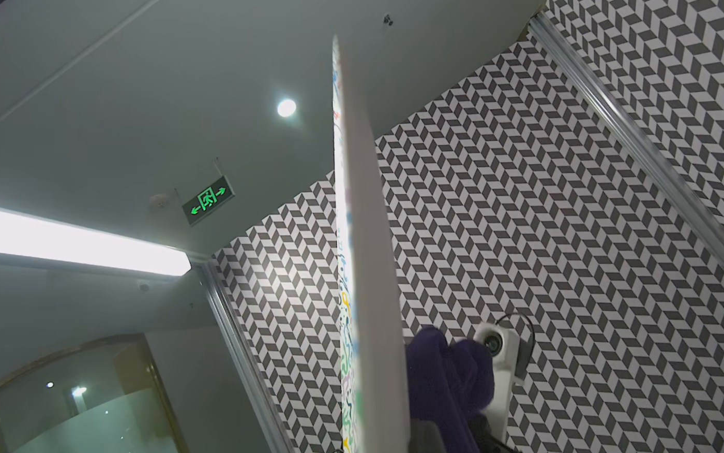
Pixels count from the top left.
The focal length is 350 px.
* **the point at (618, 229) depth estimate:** 69.8 centimetres
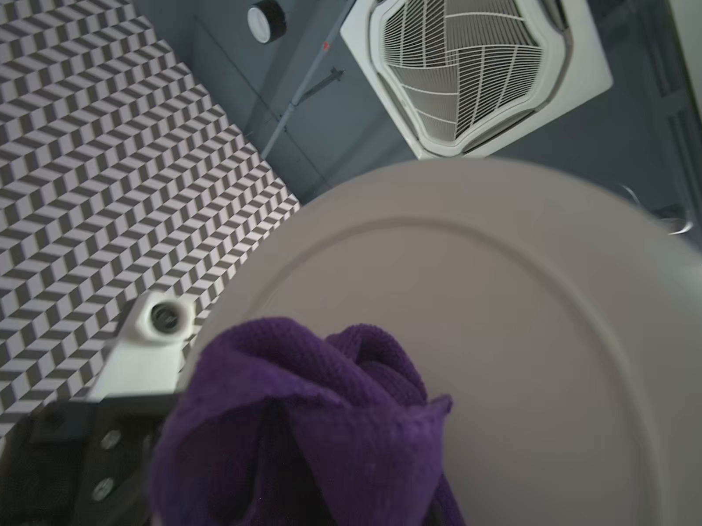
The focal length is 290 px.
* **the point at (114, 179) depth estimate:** 58.1 centimetres
